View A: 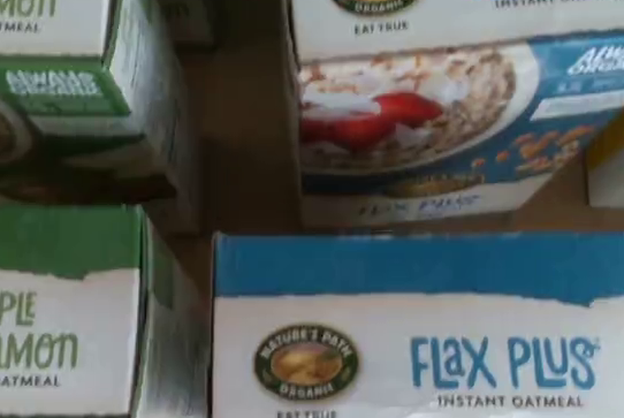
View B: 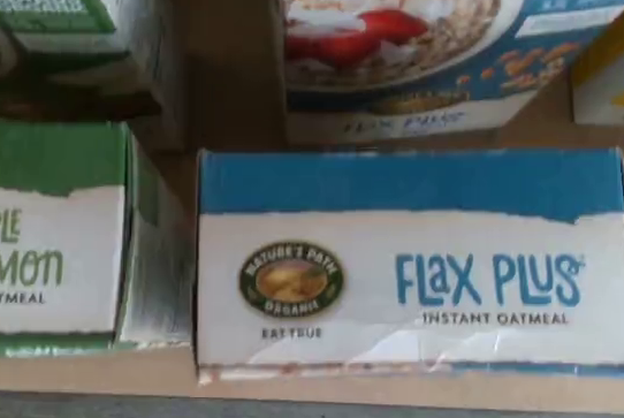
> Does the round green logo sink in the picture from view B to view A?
yes
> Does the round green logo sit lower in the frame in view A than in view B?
yes
